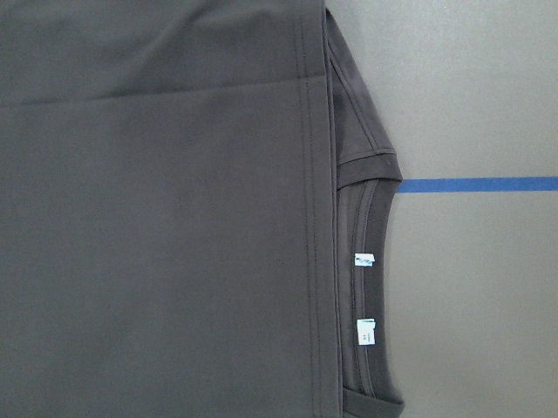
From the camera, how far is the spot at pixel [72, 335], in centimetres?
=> From the lens, the spot at pixel [72, 335] is about 33.3 cm away.
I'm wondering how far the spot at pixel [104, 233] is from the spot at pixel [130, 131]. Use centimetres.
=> From the spot at pixel [130, 131] to the spot at pixel [104, 233] it is 8.5 cm.
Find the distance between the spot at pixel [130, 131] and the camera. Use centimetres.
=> The range from the camera to the spot at pixel [130, 131] is 32.0 cm.
